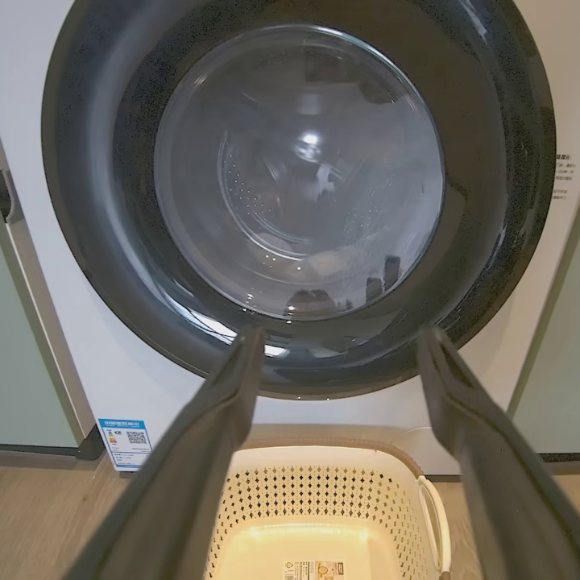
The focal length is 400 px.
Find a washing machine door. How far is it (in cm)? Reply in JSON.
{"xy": [86, 200], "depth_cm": 37.7}
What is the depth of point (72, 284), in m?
0.46
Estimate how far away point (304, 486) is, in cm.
56.0
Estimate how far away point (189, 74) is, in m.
0.36
